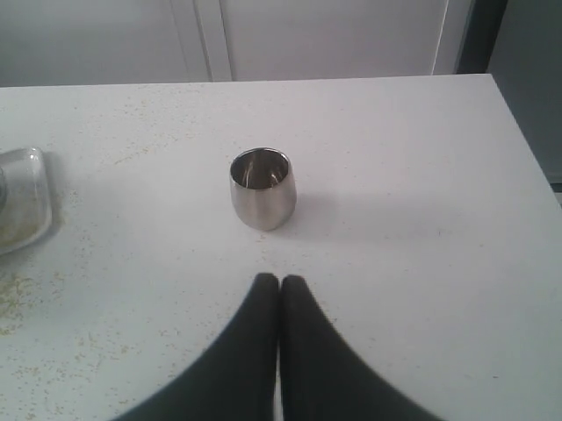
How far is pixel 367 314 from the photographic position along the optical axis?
16.55 inches

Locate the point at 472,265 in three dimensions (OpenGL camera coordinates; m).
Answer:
(0.198, -0.074, -0.449)

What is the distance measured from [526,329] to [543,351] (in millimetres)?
22

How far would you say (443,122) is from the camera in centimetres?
61.2

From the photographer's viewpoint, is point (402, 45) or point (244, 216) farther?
point (402, 45)

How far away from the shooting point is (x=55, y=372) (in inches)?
15.97

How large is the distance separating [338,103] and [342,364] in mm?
619

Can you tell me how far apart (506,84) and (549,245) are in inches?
29.02

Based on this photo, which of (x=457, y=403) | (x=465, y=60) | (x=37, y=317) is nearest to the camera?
(x=457, y=403)

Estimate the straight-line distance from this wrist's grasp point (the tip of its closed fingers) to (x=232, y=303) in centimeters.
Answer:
33.4

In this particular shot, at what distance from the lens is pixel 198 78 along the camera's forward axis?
46.56 inches

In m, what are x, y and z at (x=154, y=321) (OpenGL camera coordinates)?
(-0.124, -0.128, -0.433)

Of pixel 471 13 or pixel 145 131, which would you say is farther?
pixel 471 13

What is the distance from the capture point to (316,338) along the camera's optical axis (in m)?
0.084

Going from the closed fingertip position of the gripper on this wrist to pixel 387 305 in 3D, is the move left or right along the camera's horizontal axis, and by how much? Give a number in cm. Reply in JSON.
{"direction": "right", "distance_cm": 10.6}

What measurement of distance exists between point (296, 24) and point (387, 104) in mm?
510

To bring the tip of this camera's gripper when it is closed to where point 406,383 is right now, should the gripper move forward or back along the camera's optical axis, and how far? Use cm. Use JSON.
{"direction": "forward", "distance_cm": 25.3}

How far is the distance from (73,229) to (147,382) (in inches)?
8.96

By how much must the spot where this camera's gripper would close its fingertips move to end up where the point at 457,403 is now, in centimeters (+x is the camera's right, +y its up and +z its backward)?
(14.7, -14.1, -24.0)

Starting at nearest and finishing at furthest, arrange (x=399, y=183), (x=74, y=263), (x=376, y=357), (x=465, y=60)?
1. (x=376, y=357)
2. (x=74, y=263)
3. (x=399, y=183)
4. (x=465, y=60)

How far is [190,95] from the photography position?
715 mm

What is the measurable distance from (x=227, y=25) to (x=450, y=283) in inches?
34.14

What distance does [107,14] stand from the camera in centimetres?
107.6

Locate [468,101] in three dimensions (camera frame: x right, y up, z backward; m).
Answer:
(0.277, 0.135, -0.641)

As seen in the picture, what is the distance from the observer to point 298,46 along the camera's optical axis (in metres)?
1.101

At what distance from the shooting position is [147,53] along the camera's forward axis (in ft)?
3.745

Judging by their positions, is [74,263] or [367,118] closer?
[74,263]
